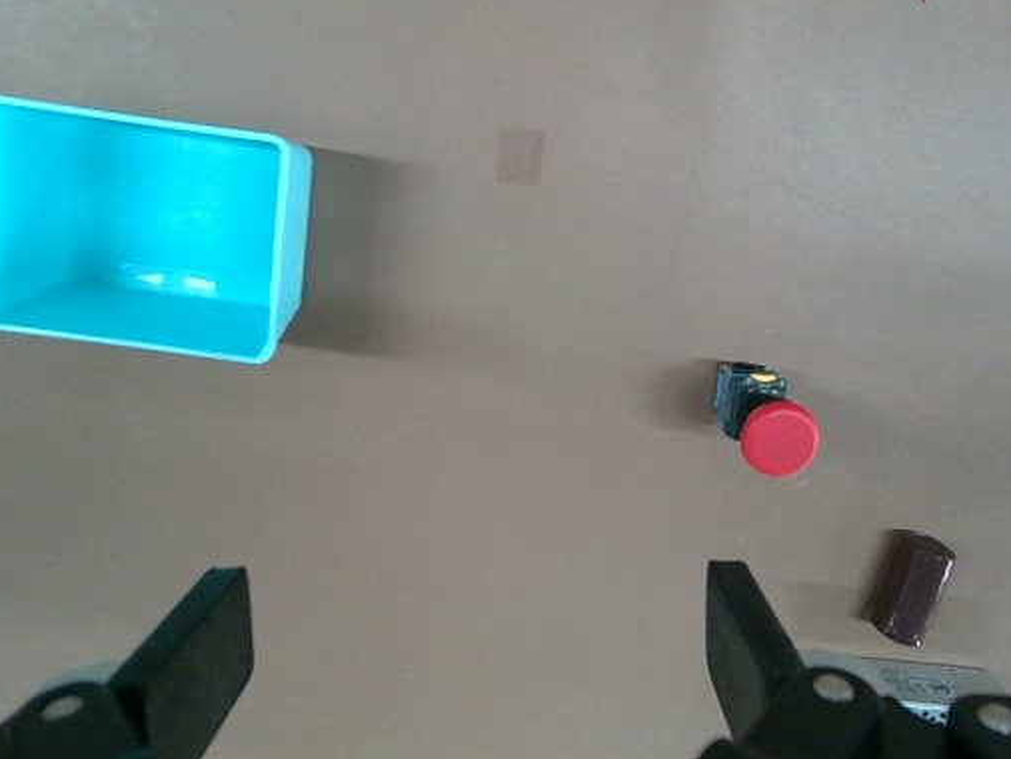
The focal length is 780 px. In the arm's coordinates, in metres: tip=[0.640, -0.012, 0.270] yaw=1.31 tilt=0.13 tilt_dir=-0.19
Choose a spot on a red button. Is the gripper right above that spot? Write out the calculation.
Red button: pixel (780, 432)
Spot straight below the gripper: (508, 295)
Gap right in the image: about 0.131 m
Gap up in the image: about -0.053 m
Image right, in the arm's axes = (cos(yaw), sin(yaw)) = (cos(1.31), sin(1.31)) = (0.258, 0.966)
Image up, in the arm's axes = (-sin(yaw), cos(yaw)) = (-0.966, 0.258)
Move = gap right * image right + gap up * image up = 0.131 * (0.258, 0.966) + (-0.053) * (-0.966, 0.258) = (0.085, 0.113) m
Goal = tip + move = (0.640, -0.012) + (0.085, 0.113) = (0.725, 0.101) m
Distance to move = sqrt(0.085^2 + 0.113^2) = 0.141 m
Lined up (within 0.02 m)? 0.141 >= 0.02, so no
